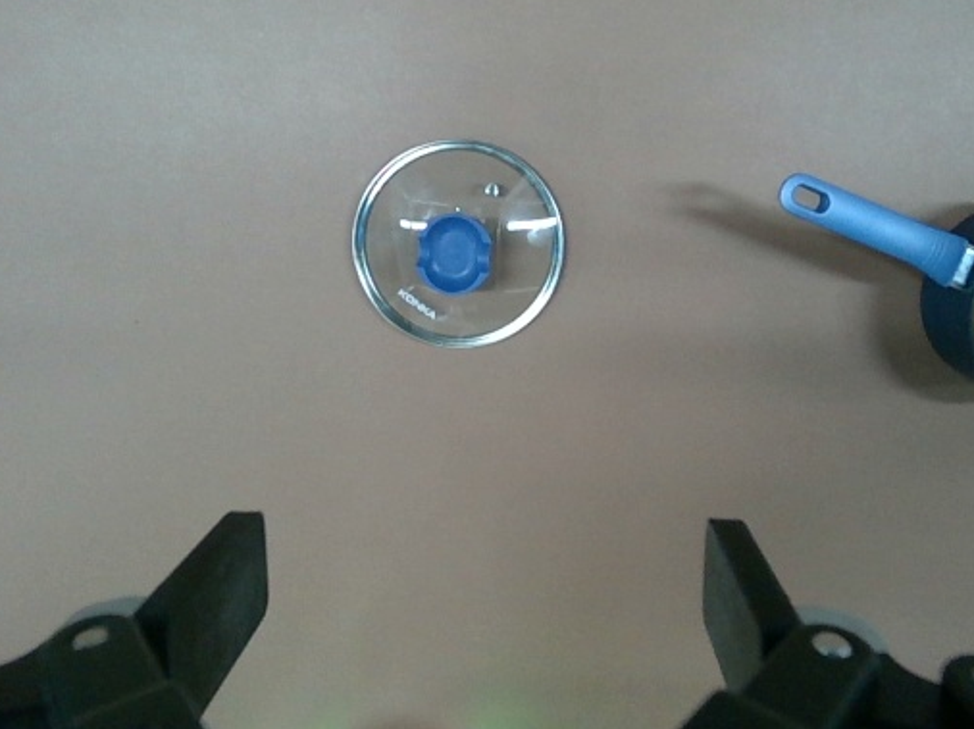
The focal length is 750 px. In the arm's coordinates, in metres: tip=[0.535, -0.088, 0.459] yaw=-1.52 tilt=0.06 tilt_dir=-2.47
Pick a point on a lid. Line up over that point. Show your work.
Lid: at (461, 245)
Spot straight below the gripper: (503, 281)
Error right in the picture ≈ -0.030 m
Error up in the picture ≈ 0.036 m
Picture right, in the arm's axes = (cos(yaw), sin(yaw)) = (cos(-1.52), sin(-1.52)) = (0.051, -0.999)
Picture up, in the arm's axes = (-sin(yaw), cos(yaw)) = (0.999, 0.051)
Move = error right · picture right + error up · picture up = -0.030 · (0.051, -0.999) + 0.036 · (0.999, 0.051) = (0.034, 0.032) m
New position = tip + move = (0.535, -0.088) + (0.034, 0.032) = (0.569, -0.056) m
Length of the move = √(0.034² + 0.032²) = 0.047 m
Lined up already (within 0.02 m)? 0.047 ≥ 0.02, so no
